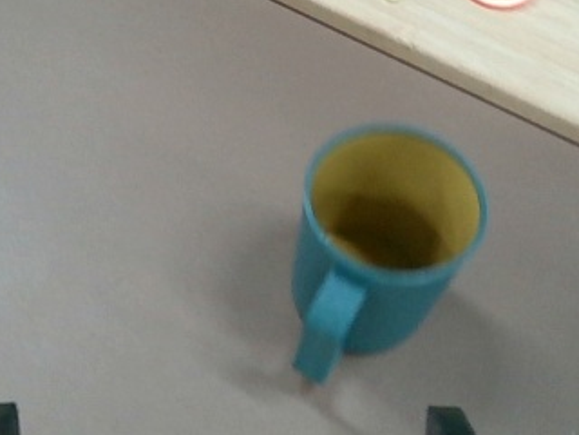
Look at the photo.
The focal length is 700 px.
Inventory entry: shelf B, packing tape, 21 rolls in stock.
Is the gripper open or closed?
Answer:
The gripper looks open, with its two dark tips far apart.
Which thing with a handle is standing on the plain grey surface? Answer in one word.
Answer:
Mug
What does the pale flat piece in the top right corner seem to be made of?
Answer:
It seems to be made of light wood.
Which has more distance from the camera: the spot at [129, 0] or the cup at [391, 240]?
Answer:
The spot at [129, 0].
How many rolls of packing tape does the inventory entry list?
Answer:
21 rolls
